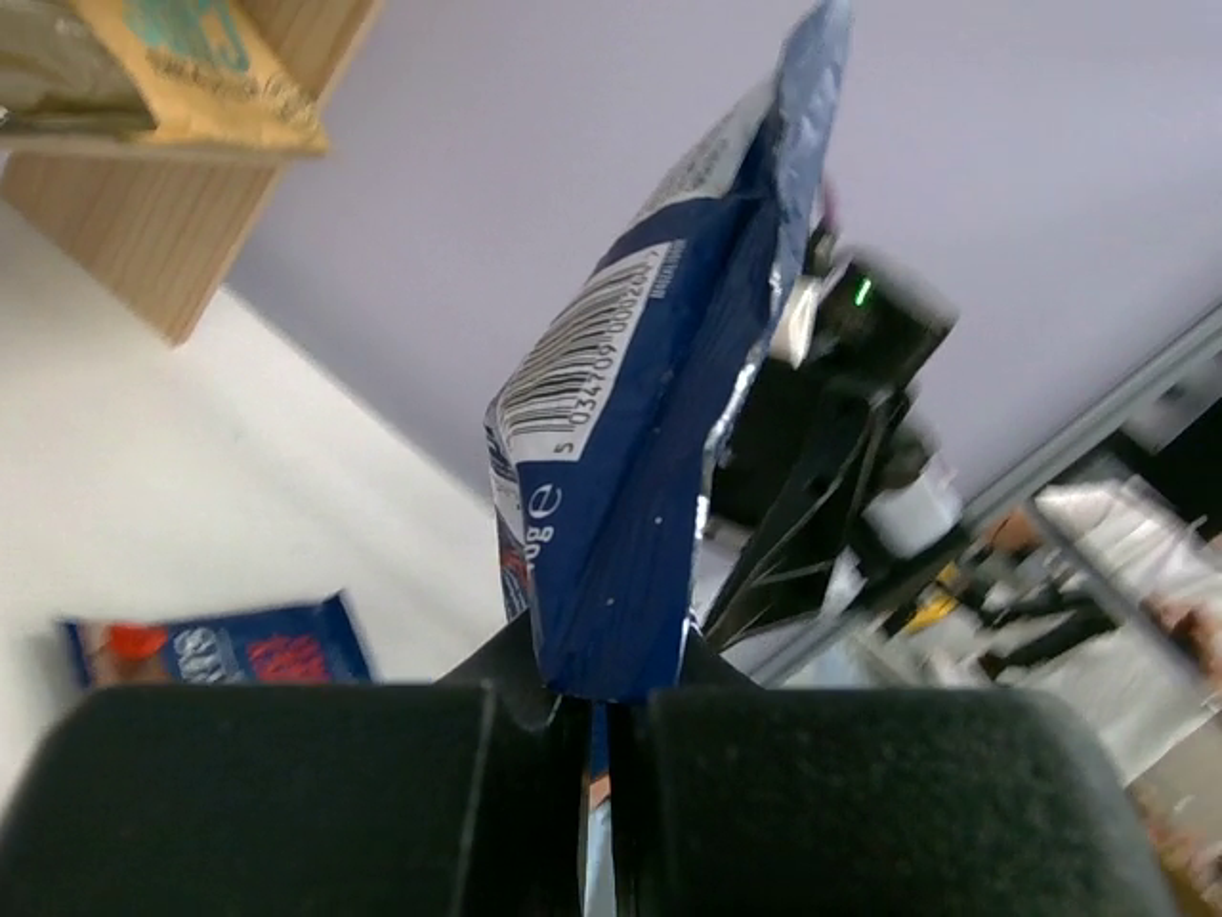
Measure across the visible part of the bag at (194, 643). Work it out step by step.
Physical size ≈ 18.0 cm
Endpoints: (70, 649), (358, 637)
Size in the image = √((358 − 70)² + (649 − 637)²) = 288 px
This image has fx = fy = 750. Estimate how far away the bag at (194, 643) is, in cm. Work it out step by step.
Depth = focal length × physical size / size in the image = 750 × 18.0 / 288 = 46.9 cm
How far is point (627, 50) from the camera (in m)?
0.716
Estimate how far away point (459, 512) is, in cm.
79.5
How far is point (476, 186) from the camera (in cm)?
78.1
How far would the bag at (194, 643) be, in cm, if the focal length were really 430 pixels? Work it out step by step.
Depth = focal length × physical size / size in the image = 430 × 18.0 / 288 = 26.9 cm
